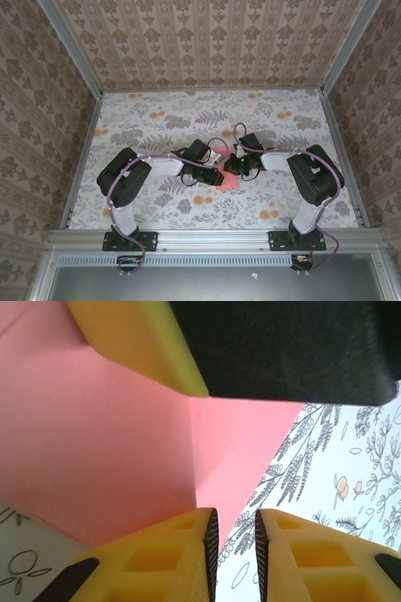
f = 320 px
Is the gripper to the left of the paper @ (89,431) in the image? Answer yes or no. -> No.
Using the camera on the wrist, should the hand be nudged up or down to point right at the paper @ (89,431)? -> Up.
